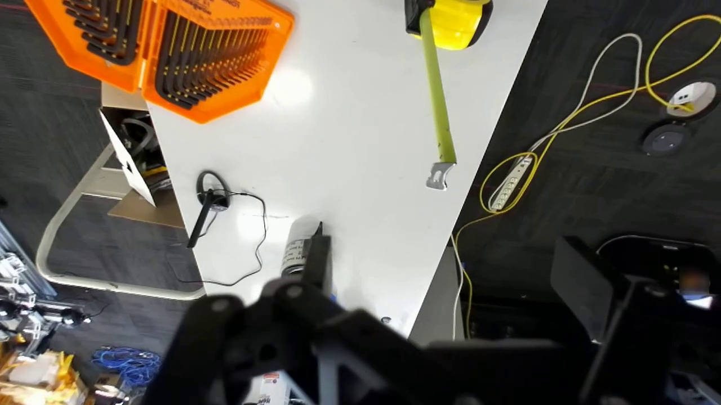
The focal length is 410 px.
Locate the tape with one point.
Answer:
(437, 90)

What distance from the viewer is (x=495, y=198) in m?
2.08

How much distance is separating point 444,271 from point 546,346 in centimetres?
204.5

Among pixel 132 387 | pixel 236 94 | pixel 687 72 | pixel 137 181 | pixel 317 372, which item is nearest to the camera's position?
pixel 317 372

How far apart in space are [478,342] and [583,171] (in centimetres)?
209.3

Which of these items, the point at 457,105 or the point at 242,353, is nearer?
the point at 242,353

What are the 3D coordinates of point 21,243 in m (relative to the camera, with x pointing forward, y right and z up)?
(2.515, -2.082, -0.244)

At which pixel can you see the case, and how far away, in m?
[453,23], 0.379 m

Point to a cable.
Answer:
[265, 223]

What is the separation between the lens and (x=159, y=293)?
4.096 ft

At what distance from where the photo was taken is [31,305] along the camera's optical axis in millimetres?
2795

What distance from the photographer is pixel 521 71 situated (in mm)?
1600

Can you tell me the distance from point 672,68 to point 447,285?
126.7cm

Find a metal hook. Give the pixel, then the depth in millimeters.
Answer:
[440,176], 243 millimeters

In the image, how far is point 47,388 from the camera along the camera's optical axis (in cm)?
347.3

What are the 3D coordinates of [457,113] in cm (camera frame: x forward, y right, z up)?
(52.9, 12.0, 11.5)

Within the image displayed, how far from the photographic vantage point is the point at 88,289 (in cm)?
279.3

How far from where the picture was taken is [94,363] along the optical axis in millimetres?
3688

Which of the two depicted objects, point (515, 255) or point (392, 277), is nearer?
point (392, 277)

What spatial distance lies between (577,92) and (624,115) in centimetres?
24.5

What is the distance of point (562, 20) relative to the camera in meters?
1.45
